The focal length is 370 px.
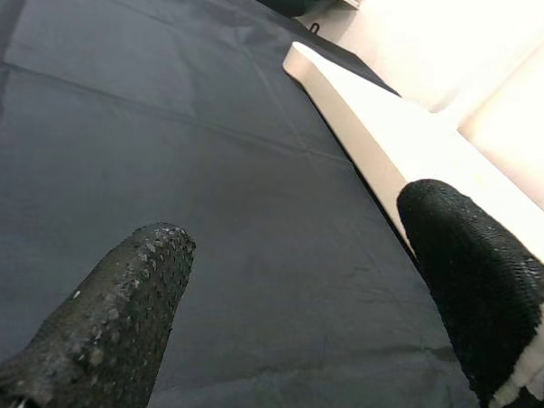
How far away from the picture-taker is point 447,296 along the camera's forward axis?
79 millimetres

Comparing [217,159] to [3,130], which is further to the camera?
[217,159]

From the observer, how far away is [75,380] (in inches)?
2.17

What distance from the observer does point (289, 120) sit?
16.45 inches

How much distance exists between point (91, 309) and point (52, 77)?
262mm

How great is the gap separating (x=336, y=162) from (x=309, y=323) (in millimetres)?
224

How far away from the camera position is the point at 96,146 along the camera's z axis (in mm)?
235

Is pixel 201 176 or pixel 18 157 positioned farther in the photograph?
pixel 201 176

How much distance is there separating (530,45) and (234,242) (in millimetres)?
731

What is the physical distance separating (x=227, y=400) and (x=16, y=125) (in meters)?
0.196

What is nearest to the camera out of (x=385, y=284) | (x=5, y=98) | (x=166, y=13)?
(x=5, y=98)

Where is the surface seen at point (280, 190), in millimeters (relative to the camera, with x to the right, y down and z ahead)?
(7, -12, 307)

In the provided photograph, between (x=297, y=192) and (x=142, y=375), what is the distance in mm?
253

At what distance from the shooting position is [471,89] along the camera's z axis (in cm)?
71.2

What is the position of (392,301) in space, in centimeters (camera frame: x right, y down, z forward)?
(9.2, 7.4, 27.4)

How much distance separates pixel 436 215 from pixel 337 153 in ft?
1.127

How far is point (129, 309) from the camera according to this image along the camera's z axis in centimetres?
6.7

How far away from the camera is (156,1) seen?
1.554 ft

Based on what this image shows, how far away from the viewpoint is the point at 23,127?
21.7cm

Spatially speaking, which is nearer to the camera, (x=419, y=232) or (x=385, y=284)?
(x=419, y=232)

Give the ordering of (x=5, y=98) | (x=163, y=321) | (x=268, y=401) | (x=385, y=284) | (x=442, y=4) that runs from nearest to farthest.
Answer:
(x=163, y=321) → (x=268, y=401) → (x=5, y=98) → (x=385, y=284) → (x=442, y=4)

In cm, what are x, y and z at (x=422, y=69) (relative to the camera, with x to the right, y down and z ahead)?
(35.0, -31.3, 83.3)

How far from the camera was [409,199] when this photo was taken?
98mm
